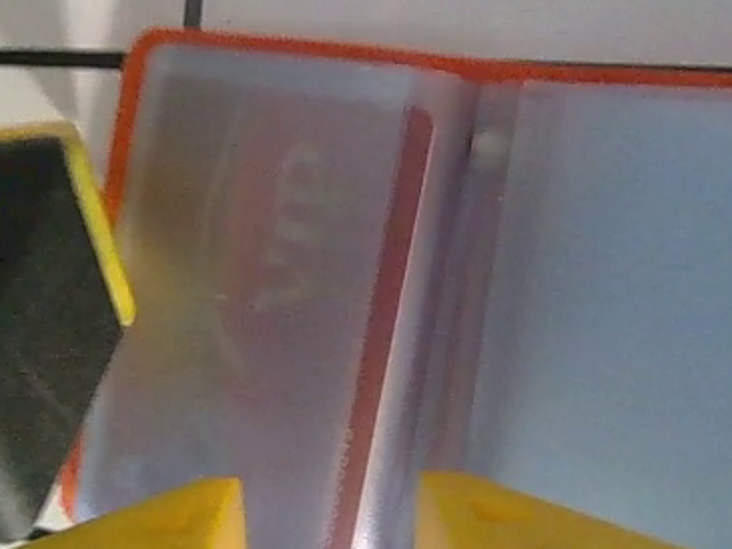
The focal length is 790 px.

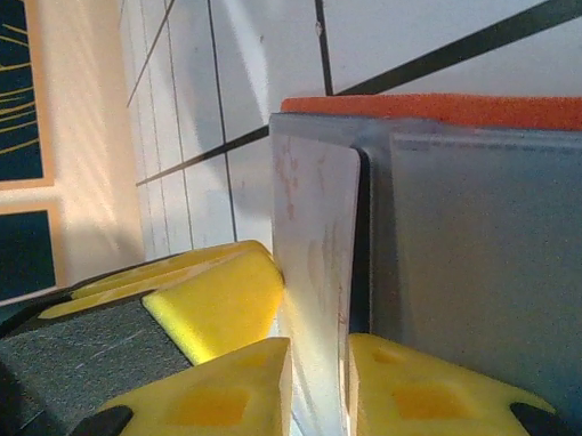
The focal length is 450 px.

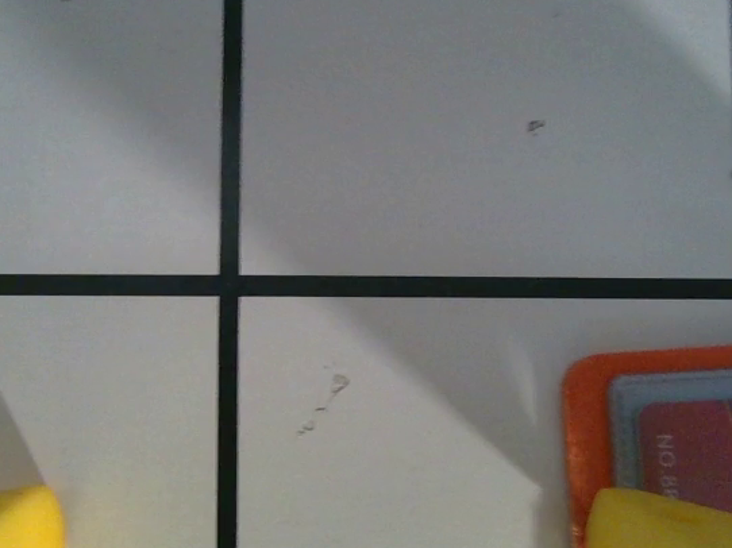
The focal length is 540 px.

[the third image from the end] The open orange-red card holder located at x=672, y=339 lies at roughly 116 millimeters from the camera.
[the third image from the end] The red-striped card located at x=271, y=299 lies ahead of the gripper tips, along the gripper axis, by 51 millimeters.
